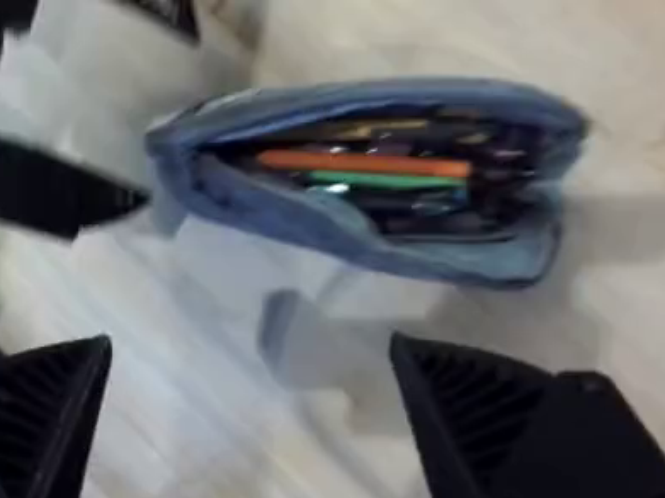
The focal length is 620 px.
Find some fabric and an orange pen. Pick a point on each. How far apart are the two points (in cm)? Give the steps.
Fabric: at (312, 221), depth ~ 33.0 cm
Orange pen: at (281, 160), depth ~ 33.7 cm
Gap in the image plane ~ 3.8 cm
Depth gap = 33.7 - 33.0 = 0.7 cm
Straight-line distance = sqrt(gap in the image plane**2 + depth gap**2) = sqrt(3.8**2 + 0.7**2) = 3.9 cm
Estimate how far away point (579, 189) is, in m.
0.347
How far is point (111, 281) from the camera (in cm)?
44.1
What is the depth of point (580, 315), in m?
0.354
